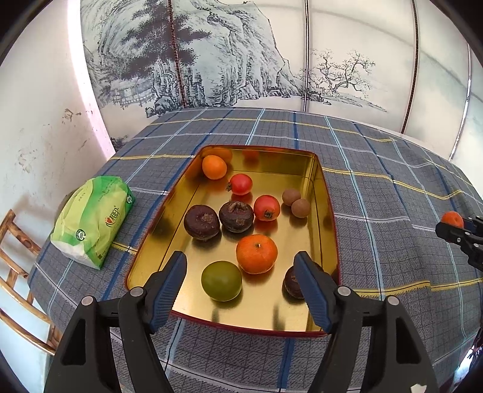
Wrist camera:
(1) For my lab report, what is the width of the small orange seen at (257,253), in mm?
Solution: Around 39 millimeters
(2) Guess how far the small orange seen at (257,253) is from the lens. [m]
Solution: Around 0.163 meters
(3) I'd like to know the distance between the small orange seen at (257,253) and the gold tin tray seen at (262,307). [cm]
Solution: Around 5.5 centimeters
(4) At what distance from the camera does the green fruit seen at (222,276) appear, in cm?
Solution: Around 14.8 centimeters
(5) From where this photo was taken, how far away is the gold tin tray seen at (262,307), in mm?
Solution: Around 157 millimeters
